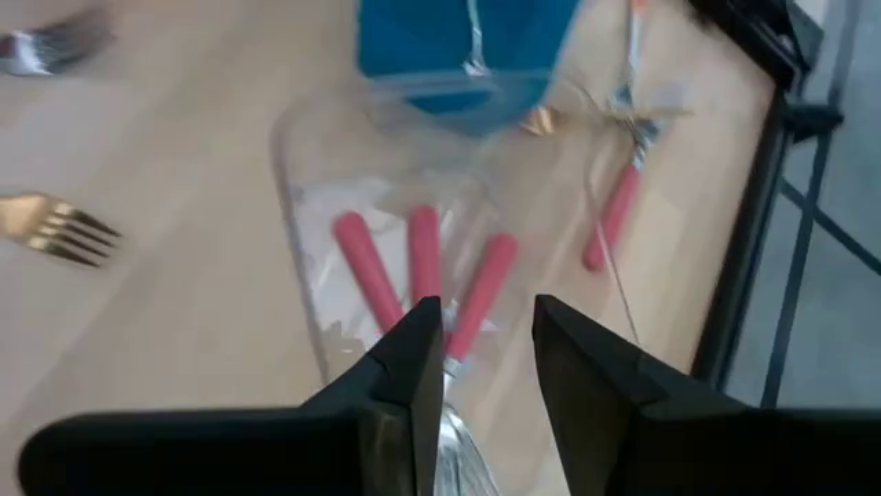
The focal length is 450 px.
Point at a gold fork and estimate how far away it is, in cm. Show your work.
Pixel: (44, 225)
Opposite edges: (48, 252), (65, 201)
Apparent size = √((65 - 48)² + (252 - 201)²) = 54 px
Actual size ≈ 2.8 cm
Distance from the camera = focal length × actual size / apparent size = 450 × 2.8 / 54 = 23.3 cm
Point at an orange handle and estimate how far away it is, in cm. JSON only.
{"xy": [616, 212], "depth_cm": 36.7}
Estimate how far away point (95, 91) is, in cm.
25.1
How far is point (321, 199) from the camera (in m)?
0.285
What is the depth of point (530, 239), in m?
0.335
